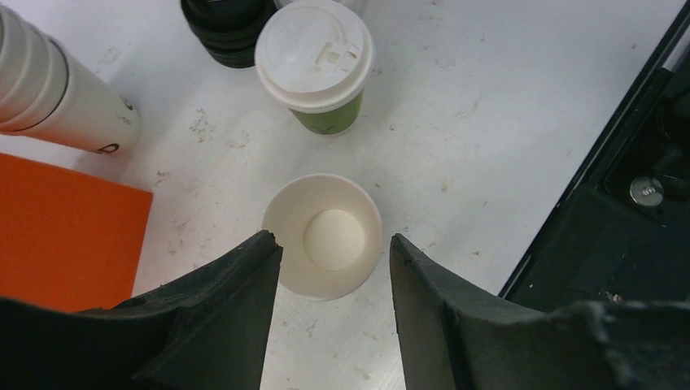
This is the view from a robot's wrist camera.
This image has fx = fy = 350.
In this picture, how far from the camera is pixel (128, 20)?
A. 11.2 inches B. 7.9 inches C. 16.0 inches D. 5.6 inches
C. 16.0 inches
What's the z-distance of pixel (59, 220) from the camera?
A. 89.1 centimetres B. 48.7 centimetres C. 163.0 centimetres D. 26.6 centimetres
D. 26.6 centimetres
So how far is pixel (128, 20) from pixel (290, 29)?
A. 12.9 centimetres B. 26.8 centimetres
B. 26.8 centimetres
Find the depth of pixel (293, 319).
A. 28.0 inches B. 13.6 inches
B. 13.6 inches
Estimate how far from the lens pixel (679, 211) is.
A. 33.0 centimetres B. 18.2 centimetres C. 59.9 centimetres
A. 33.0 centimetres
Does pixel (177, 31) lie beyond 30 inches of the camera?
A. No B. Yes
A. No
